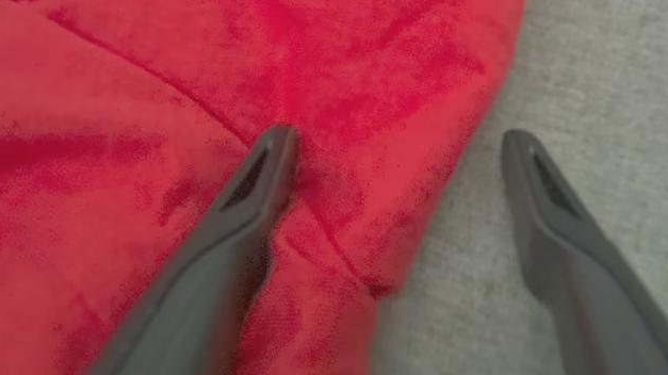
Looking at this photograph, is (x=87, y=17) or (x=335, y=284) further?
(x=87, y=17)

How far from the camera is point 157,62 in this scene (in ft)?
0.375

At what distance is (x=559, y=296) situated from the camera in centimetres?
7.7

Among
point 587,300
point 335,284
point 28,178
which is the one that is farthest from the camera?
point 28,178

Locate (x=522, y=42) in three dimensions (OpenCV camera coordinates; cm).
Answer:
(4.5, -3.4, 11.7)

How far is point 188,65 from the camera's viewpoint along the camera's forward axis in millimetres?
114

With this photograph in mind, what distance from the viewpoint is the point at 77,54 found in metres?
0.113

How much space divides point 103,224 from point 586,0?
11.8 cm

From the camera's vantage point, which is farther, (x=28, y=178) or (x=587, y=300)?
(x=28, y=178)

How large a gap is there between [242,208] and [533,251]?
47 mm

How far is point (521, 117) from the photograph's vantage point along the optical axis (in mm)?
107

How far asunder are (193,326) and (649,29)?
0.368 ft

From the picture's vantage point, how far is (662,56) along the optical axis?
0.347ft

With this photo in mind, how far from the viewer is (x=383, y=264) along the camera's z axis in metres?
0.092

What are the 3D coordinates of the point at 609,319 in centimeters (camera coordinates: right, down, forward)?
(3.6, 1.7, 6.7)

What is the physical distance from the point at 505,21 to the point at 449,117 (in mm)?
24

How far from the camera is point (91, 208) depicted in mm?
107

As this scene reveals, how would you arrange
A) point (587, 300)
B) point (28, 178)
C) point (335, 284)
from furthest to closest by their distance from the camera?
1. point (28, 178)
2. point (335, 284)
3. point (587, 300)

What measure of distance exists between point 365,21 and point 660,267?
74 millimetres

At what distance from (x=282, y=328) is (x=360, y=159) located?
0.110 ft

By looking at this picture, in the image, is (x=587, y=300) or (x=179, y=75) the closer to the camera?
(x=587, y=300)

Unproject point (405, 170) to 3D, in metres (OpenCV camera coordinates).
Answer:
(0.013, -0.003, 0.095)

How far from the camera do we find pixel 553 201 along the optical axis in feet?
0.288
